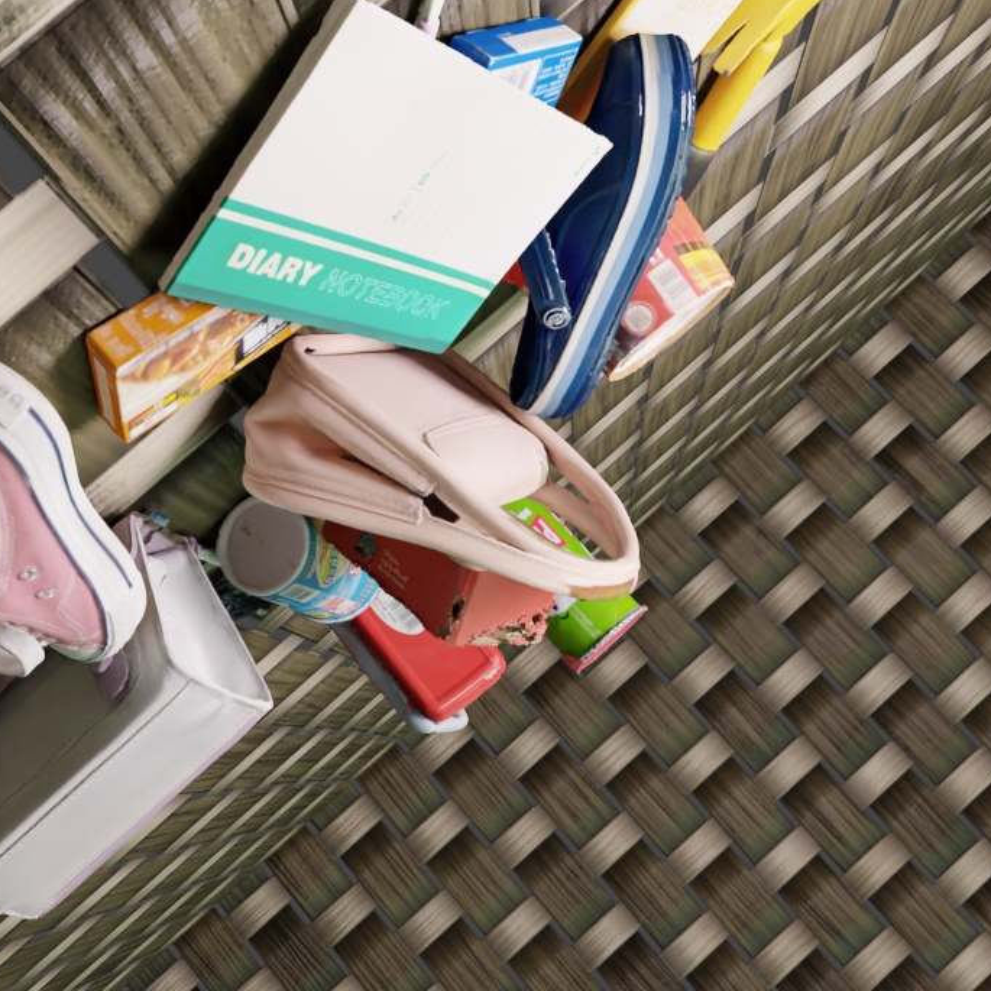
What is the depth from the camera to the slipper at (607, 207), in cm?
78.1
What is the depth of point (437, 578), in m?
0.83
